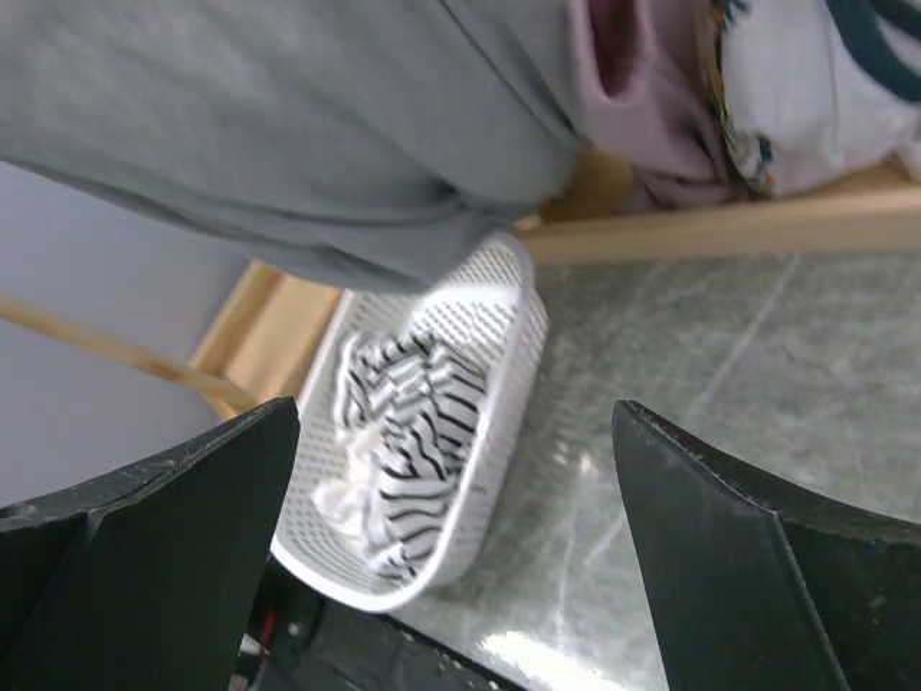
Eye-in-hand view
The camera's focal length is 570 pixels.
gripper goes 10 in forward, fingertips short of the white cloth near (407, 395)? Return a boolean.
False
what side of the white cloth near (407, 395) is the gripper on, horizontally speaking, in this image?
right
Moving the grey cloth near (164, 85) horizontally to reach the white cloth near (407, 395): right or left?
right
